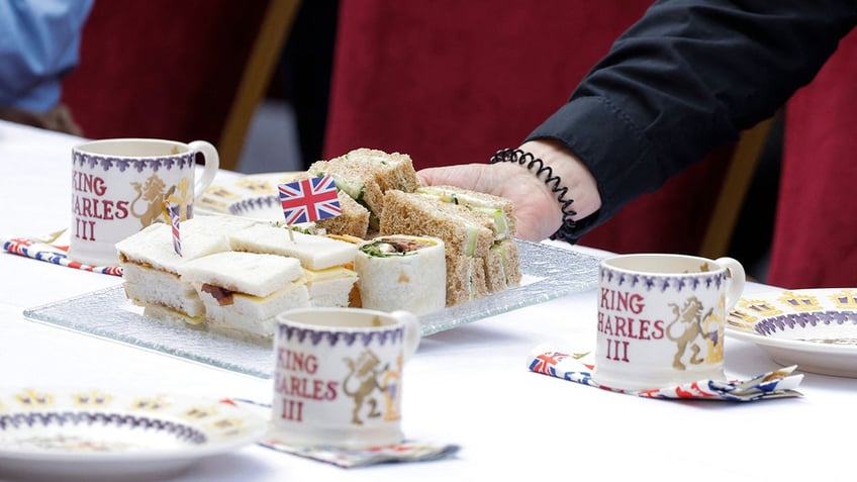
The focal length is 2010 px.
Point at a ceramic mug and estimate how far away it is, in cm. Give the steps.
Location: (663, 318)
Edge pixels: (592, 377), (734, 260)
Apparent span = sqrt((734 - 592)^2 + (377 - 260)^2) = 184 px
True span: about 10.8 cm
Depth = focal length * true span / apparent span = 2010 * 10.8 / 184 = 118.0 cm
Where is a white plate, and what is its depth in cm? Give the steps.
Location: (246, 196)
Edge pixels: (194, 205), (293, 180)
Apparent span = sqrt((293 - 194)^2 + (205 - 180)^2) = 102 px
True span: about 8.4 cm
Depth = focal length * true span / apparent span = 2010 * 8.4 / 102 = 165.5 cm
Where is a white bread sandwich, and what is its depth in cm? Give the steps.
Location: (165, 263)
Edge pixels: (128, 298), (232, 216)
Apparent span = sqrt((232 - 128)^2 + (298 - 216)^2) = 132 px
True span: about 8.4 cm
Depth = focal length * true span / apparent span = 2010 * 8.4 / 132 = 127.9 cm
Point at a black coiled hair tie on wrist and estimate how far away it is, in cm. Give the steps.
Location: (549, 181)
Edge pixels: (507, 148), (576, 241)
Apparent span = sqrt((576 - 507)^2 + (241 - 148)^2) = 116 px
True span: about 9.2 cm
Depth = focal length * true span / apparent span = 2010 * 9.2 / 116 = 159.4 cm
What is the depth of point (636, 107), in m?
1.615
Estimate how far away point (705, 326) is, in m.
1.184
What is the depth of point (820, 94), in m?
2.196
